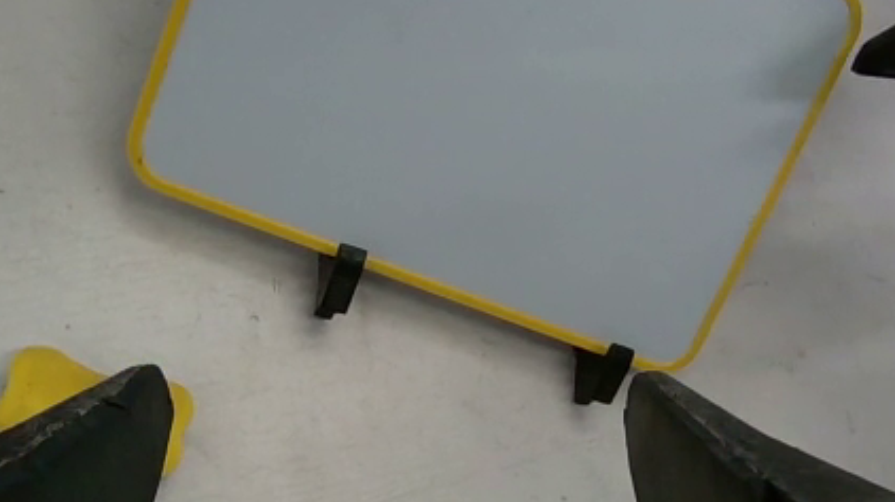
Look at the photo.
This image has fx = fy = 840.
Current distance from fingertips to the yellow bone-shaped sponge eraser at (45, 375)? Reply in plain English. From the fingertips, the distance to the yellow bone-shaped sponge eraser at (45, 375) comes to 0.226 metres.
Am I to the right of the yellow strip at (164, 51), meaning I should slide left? Yes.
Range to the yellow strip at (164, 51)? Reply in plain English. Relative to the camera, the yellow strip at (164, 51) sits at a depth of 0.347 metres.
